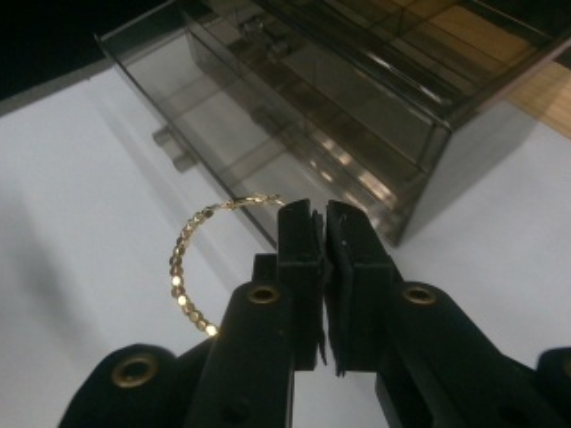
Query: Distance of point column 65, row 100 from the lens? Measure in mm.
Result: 320 millimeters
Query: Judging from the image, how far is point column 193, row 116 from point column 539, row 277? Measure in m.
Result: 0.260 meters
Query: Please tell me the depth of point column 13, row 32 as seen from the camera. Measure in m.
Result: 0.858 meters
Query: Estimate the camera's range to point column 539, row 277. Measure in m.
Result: 0.226 meters
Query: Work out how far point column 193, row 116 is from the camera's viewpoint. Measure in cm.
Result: 30.4 centimeters
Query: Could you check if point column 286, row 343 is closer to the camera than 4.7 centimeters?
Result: nope
